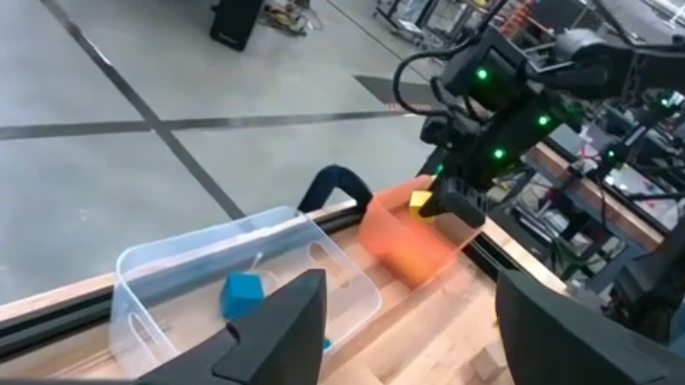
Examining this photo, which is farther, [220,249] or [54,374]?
[220,249]

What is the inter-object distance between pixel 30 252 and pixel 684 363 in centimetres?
165.7

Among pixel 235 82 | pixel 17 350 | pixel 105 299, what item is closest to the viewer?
pixel 17 350

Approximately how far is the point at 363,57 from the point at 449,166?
4.399 m

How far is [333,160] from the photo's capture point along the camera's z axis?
2734 millimetres

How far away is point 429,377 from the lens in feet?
1.573

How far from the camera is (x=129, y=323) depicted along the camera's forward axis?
320 millimetres

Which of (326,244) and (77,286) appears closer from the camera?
(77,286)

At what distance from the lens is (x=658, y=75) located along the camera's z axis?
0.429 m

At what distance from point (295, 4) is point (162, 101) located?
2661mm

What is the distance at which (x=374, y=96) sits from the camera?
3.957 meters

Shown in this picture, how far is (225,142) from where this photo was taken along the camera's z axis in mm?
2361

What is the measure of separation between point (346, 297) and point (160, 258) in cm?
20.6

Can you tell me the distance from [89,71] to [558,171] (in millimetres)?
2144

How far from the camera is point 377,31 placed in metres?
5.617

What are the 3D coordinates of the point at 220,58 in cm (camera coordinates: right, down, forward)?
(-78.7, -86.6, 308.8)

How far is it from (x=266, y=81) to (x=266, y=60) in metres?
0.364

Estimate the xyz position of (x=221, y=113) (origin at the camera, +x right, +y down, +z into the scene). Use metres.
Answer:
(-0.645, -0.420, 2.552)

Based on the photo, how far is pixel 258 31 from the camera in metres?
3.820

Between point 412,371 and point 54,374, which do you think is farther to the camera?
point 412,371

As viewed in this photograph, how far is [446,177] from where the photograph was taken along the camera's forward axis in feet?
1.763

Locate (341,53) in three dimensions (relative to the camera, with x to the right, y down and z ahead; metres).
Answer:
(0.005, -1.336, 4.488)

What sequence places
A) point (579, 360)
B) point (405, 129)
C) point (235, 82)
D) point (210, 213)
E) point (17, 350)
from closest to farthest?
point (579, 360), point (17, 350), point (210, 213), point (235, 82), point (405, 129)
